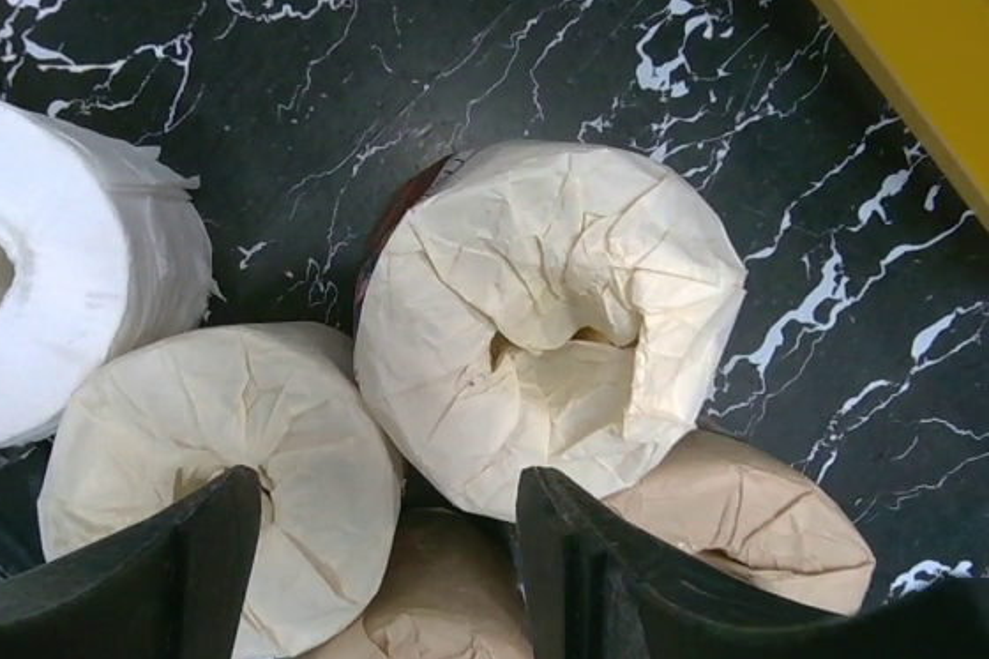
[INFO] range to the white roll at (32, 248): 21.1 centimeters
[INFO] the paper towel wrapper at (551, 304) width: 11.0 centimeters
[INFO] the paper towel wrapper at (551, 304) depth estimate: 21.4 centimeters
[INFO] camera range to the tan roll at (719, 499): 21.9 centimeters
